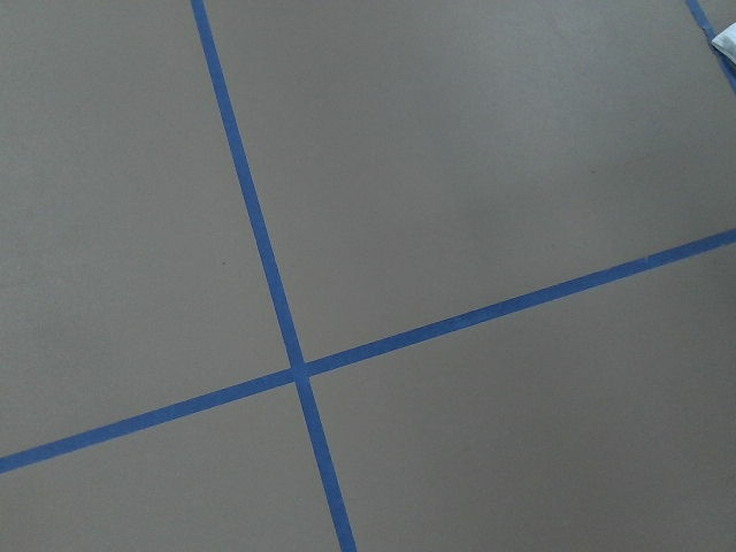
point <662, 245> z-depth: 403 millimetres.
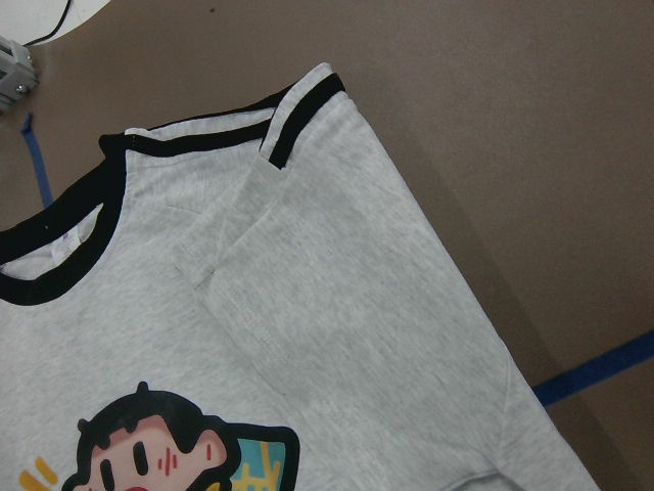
point <451, 69> z-depth: 272 millimetres.
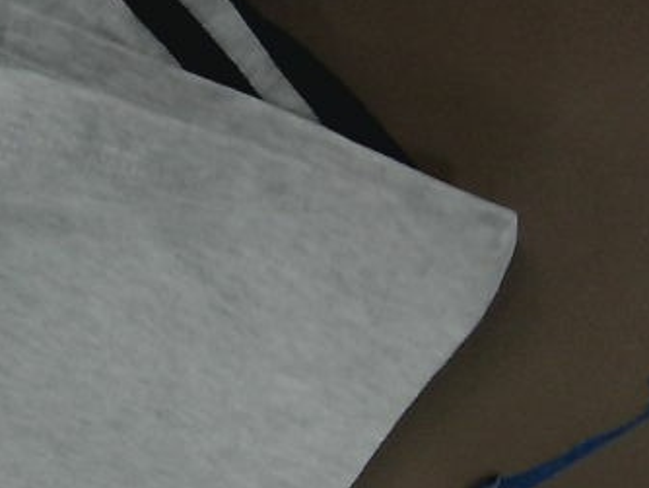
point <203, 82> z-depth: 241 millimetres.
